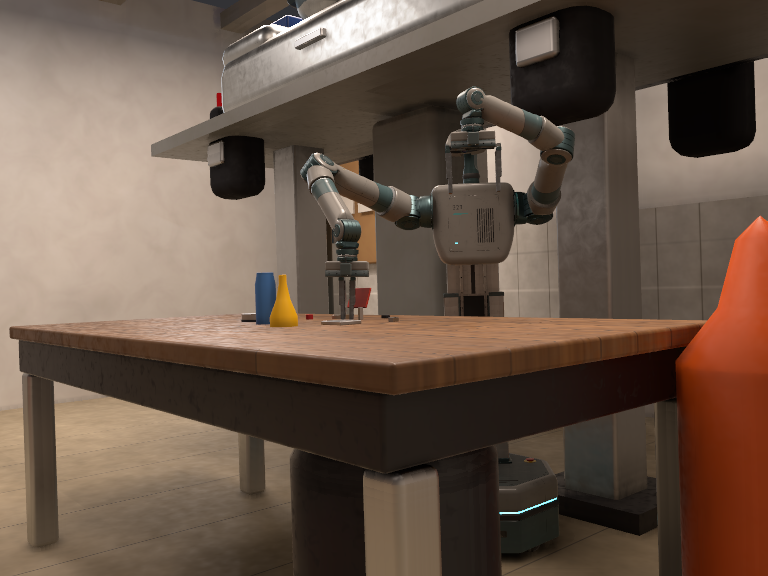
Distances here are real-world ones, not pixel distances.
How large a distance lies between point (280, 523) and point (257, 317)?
1.083 m

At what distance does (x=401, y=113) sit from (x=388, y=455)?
2958 millimetres

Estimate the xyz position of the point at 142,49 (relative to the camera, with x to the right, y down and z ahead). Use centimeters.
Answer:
(-238.8, -235.8, 693.9)

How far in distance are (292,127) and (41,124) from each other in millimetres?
3472

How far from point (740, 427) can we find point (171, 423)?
450.8 cm

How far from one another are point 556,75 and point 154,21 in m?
5.769

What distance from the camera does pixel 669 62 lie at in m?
3.039

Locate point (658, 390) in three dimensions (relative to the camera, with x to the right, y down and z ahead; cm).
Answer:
(63.8, 23.8, 163.1)

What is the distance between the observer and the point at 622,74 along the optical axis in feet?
9.539

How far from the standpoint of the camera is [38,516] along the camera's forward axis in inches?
106.90

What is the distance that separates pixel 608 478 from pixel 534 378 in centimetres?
175.2

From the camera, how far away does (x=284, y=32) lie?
4.093m

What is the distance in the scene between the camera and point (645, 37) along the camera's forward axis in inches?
106.78

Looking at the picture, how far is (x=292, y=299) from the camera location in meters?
4.580

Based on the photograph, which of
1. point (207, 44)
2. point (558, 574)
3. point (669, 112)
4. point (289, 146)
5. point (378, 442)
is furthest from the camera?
point (207, 44)

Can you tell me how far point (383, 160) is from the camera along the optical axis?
3.781 meters

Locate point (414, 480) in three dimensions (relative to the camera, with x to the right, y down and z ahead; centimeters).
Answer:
(4.8, 30.1, 109.9)

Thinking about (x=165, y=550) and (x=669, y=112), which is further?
(x=669, y=112)

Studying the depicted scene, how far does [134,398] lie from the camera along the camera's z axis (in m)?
1.850

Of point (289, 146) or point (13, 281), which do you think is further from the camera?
point (13, 281)

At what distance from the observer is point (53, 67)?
6395 mm

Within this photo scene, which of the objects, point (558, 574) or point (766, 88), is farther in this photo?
point (766, 88)

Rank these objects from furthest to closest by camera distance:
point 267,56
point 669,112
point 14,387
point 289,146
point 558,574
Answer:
point 14,387 > point 289,146 > point 267,56 > point 669,112 > point 558,574
